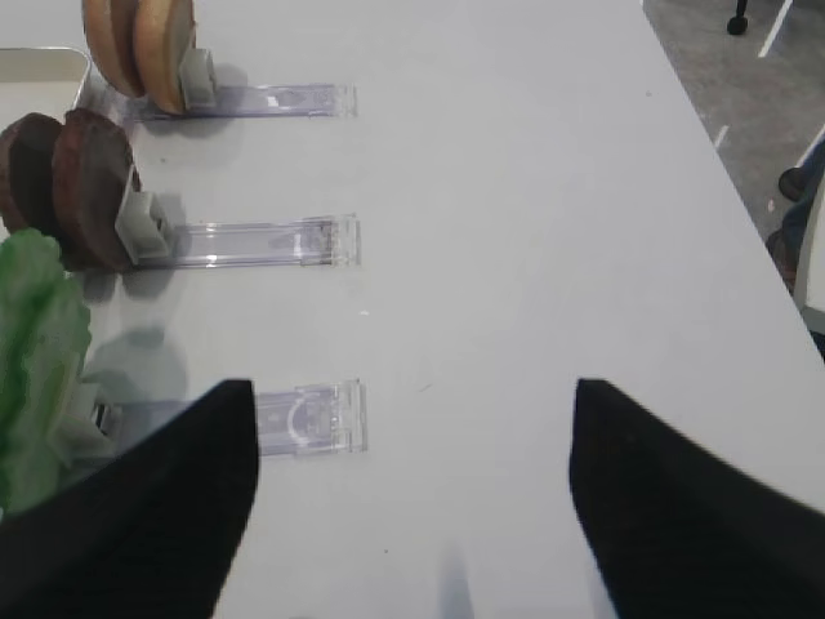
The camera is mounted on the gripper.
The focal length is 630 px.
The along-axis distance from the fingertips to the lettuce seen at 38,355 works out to 0.106 m.
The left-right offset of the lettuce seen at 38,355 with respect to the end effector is 0.139 m to the left.
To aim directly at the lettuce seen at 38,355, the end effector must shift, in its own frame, down.
